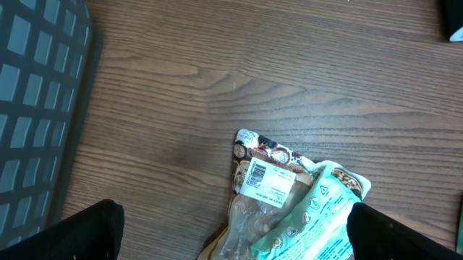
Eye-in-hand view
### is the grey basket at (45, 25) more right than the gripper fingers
no

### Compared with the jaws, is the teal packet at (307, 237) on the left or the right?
right

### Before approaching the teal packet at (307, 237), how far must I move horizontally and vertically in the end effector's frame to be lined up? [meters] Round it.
right: 0.07 meters; down: 0.12 meters

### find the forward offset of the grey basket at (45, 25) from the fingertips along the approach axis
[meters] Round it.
roughly 0.14 meters

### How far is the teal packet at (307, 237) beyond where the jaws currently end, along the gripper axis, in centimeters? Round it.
roughly 8 centimeters

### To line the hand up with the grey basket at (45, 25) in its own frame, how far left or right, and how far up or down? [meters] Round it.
left: 0.15 meters; up: 0.07 meters

